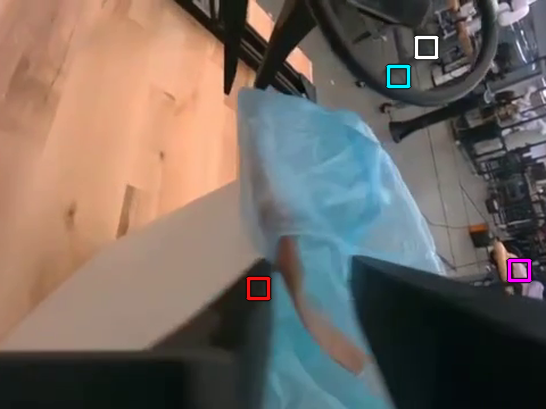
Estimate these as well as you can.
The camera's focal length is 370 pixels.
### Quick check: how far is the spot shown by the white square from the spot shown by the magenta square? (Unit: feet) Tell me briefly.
Best guess: 7.1 feet.

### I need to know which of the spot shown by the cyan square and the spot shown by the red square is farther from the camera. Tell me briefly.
The farther one is the spot shown by the cyan square.

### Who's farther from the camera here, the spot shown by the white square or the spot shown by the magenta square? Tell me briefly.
It would be the spot shown by the white square.

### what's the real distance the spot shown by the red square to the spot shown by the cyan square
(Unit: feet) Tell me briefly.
Approximately 12.5 feet.

